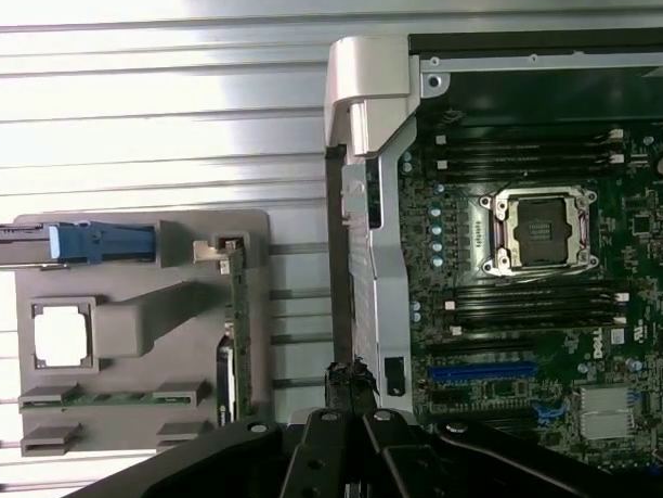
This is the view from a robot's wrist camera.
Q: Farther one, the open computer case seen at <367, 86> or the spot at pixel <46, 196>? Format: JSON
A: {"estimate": "spot at pixel <46, 196>"}
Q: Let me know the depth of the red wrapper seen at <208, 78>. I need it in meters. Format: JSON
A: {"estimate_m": null}
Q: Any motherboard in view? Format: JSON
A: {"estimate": true}
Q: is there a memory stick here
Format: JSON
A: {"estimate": true}
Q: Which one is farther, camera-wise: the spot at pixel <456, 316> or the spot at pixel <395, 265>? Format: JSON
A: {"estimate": "spot at pixel <456, 316>"}
